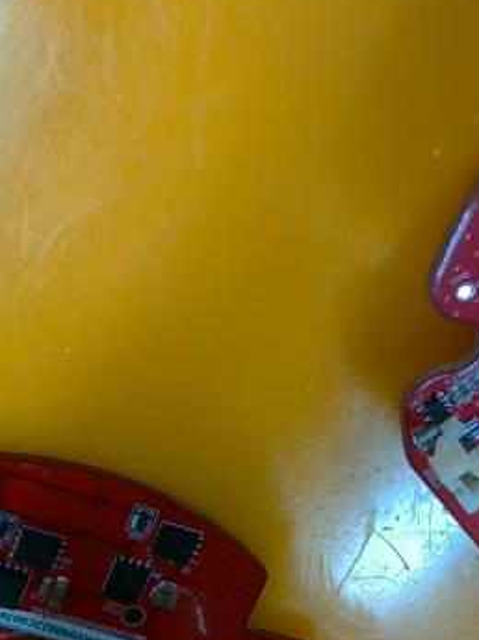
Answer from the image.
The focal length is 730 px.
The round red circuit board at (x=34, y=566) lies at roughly 3.9 inches from the camera.
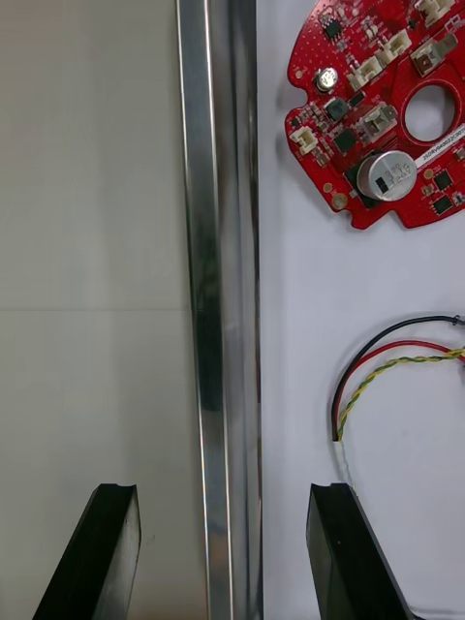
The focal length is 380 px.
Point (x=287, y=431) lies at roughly 6.7 inches from the camera.
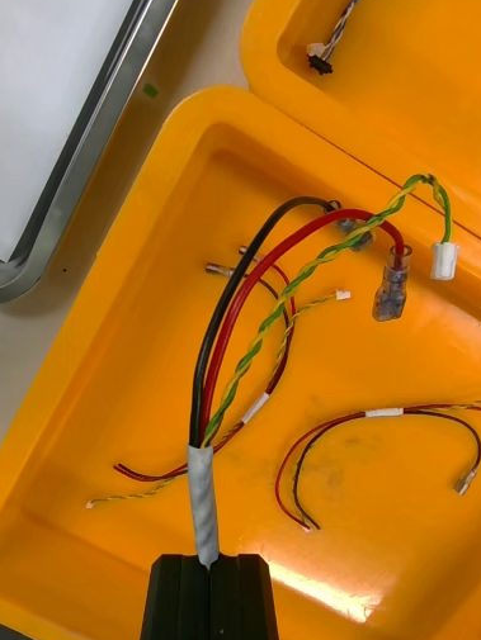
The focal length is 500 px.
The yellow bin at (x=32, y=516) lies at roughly 12.8 inches from the camera.
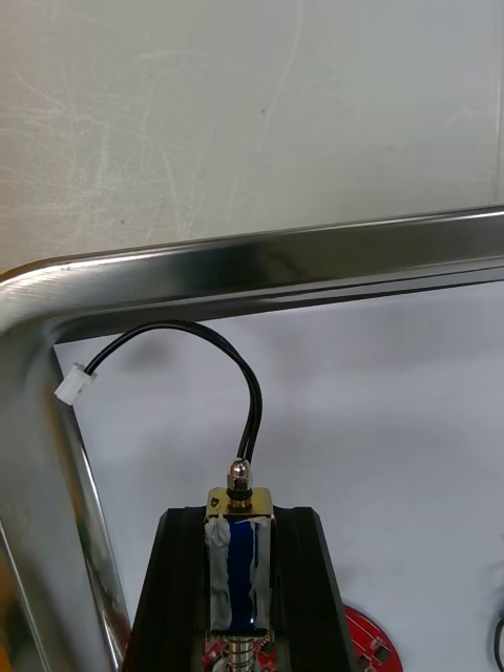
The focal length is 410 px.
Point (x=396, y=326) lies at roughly 5.0 inches from the camera.
